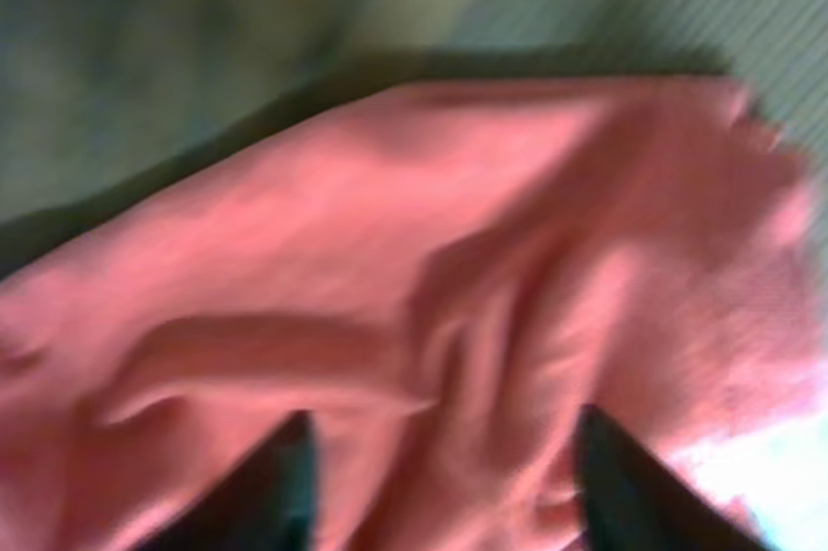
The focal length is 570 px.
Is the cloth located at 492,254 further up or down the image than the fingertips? The cloth located at 492,254 is further up in the image.
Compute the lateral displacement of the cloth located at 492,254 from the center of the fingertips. Best guess: 12mm right.
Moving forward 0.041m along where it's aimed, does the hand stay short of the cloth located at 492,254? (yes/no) Yes.
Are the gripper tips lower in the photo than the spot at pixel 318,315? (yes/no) Yes.
